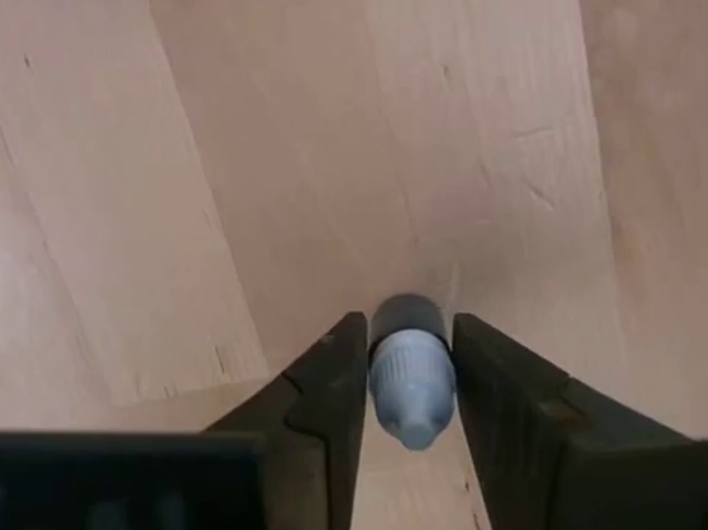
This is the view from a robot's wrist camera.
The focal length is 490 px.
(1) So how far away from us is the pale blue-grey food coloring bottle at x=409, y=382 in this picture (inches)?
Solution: 3.6 inches
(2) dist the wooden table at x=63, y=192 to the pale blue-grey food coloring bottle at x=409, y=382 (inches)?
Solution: 3.9 inches
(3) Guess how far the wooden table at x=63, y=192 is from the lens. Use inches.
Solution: 4.9 inches
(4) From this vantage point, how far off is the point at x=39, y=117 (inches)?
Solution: 4.7 inches
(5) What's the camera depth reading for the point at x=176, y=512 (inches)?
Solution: 1.4 inches
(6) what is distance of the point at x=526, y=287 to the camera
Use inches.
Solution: 4.7 inches
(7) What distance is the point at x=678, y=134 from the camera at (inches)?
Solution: 4.3 inches
